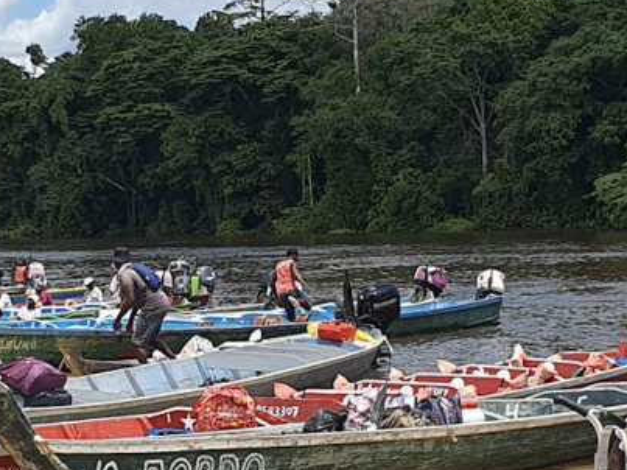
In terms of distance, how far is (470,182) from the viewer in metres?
78.2

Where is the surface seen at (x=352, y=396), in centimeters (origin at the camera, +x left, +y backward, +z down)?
(-36, -1436, 148)

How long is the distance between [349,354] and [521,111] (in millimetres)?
52957

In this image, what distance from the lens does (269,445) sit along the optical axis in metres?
12.3

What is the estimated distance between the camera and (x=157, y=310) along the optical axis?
20.3 m

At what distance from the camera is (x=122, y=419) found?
1410 centimetres

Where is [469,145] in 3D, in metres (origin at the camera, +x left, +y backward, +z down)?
(-7.97, -79.83, -4.60)

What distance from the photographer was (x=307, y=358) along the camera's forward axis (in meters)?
19.6

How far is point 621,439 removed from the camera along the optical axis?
685 cm

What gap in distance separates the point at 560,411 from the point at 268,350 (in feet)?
17.4

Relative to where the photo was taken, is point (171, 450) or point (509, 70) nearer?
point (171, 450)

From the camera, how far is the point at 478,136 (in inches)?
3117

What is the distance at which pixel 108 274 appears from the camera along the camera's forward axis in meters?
46.3

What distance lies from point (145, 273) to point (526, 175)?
5237cm

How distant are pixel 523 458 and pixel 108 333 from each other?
43.1ft

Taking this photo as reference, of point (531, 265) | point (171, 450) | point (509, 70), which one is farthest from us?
point (509, 70)

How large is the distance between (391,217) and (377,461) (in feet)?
219

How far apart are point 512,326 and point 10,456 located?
2137 centimetres

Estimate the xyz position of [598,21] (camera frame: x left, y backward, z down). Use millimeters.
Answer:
(-13349, -72747, -10092)

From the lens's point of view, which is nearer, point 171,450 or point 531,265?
point 171,450

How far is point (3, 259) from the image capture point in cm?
7030

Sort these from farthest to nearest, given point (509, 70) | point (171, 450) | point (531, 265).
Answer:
point (509, 70) → point (531, 265) → point (171, 450)
